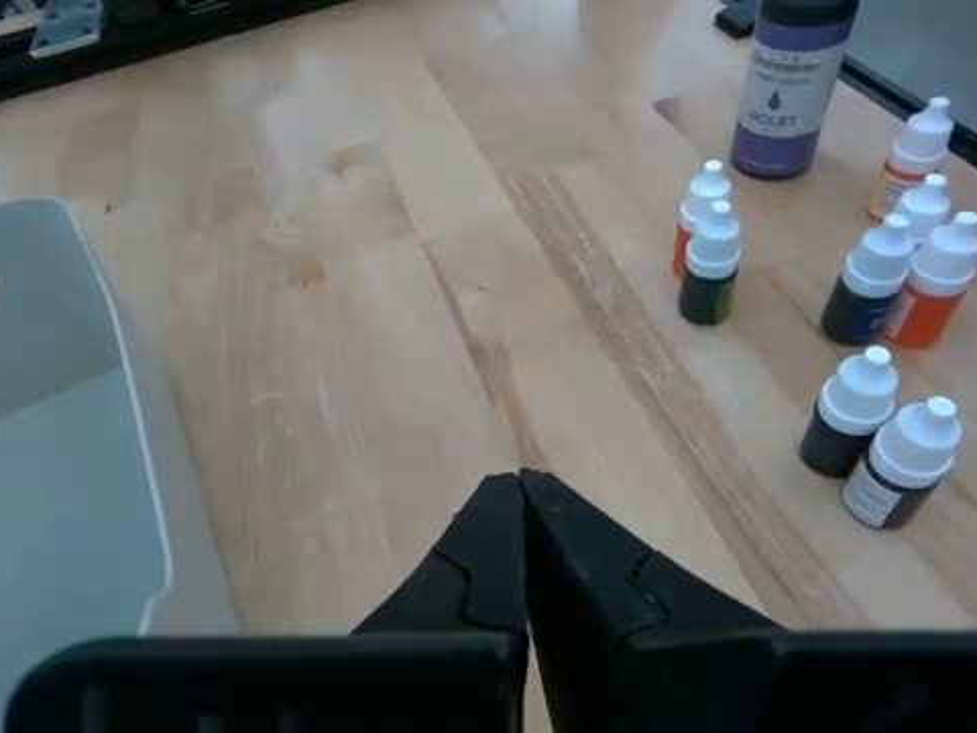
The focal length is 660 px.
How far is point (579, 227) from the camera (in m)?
0.29
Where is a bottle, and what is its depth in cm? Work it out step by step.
Position in the image: (782, 104)
Opposite edges: (747, 77), (831, 94)
Apparent span = sqrt((831 - 747)^2 + (94 - 77)^2) = 86 px
Actual span ≈ 3.3 cm
Distance from the camera = focal length * actual span / apparent span = 660 * 3.3 / 86 = 25.3 cm
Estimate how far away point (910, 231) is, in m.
0.21
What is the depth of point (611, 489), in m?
0.21
